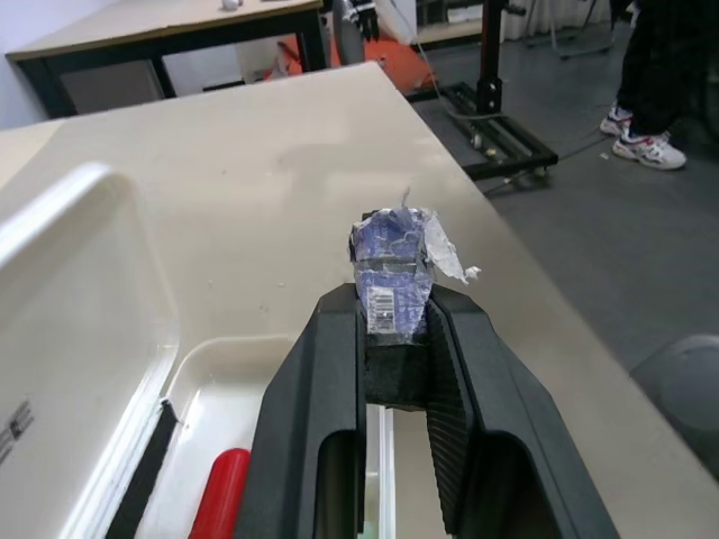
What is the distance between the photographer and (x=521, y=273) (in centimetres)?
22.6

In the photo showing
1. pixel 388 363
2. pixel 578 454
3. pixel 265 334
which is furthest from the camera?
pixel 265 334

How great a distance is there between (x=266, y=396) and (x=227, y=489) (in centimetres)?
10.1

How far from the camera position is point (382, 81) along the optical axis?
547mm

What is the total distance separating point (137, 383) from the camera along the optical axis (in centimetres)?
19.5

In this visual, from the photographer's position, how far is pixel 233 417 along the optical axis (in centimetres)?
17.9

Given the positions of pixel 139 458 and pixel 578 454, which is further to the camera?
pixel 139 458

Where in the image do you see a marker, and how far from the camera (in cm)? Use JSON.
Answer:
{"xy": [220, 496], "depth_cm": 14.4}

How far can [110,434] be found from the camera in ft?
0.585

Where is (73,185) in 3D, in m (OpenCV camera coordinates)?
(-0.097, -0.029, 0.150)

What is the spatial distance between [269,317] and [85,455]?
0.091m

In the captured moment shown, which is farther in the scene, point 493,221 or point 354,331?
point 493,221

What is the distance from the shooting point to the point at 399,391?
8.5 cm

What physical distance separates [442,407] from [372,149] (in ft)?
1.090

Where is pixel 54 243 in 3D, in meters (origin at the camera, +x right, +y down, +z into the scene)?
(-0.096, -0.009, 0.139)

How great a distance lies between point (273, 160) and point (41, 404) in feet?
0.897

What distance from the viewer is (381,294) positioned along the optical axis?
8.9 cm

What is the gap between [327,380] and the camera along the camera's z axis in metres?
0.065
